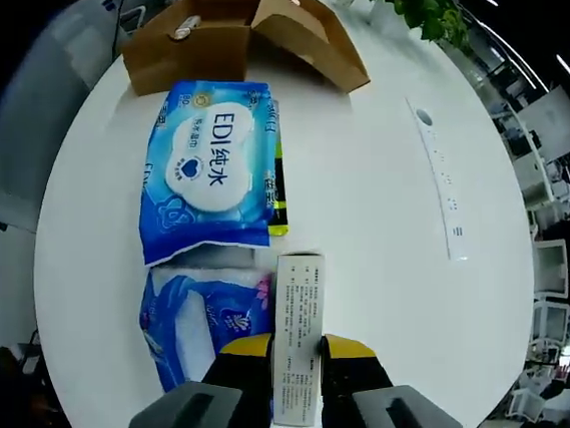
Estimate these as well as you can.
The distance from the camera to the point at (369,159) exceeds that to the point at (374,249) by 0.03 meters.
Looking through the camera, the slim white carton at pixel (298,333) is about 0.10 meters away.
Straight-line distance, the slim white carton at pixel (298,333) to the worktop at pixel (387,209): 0.17 meters.
